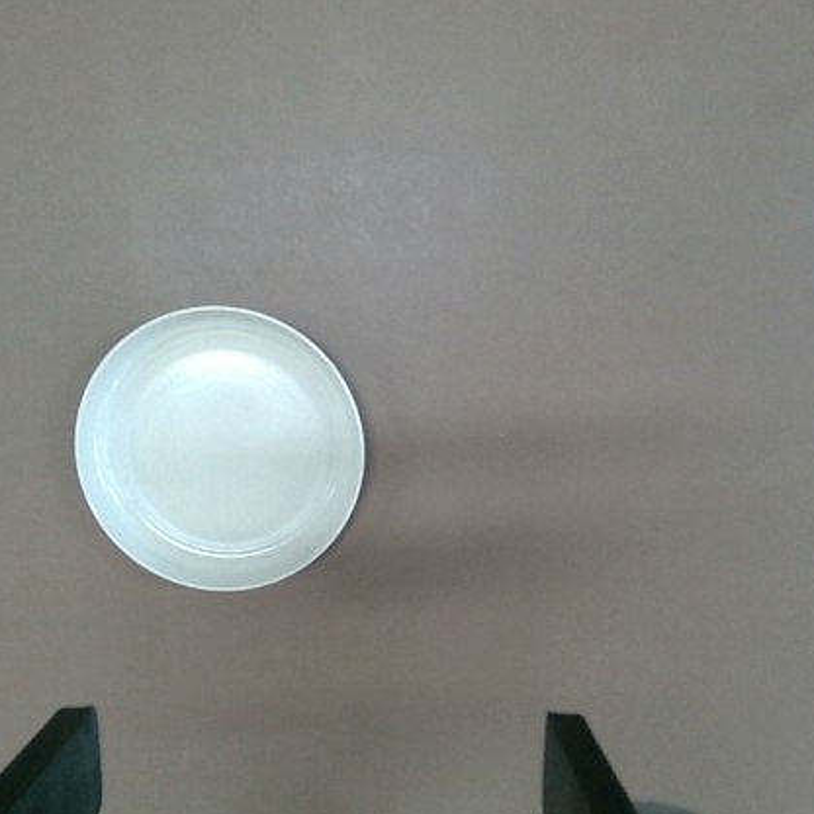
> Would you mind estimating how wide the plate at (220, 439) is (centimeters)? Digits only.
19.7
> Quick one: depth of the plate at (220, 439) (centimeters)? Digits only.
53.5
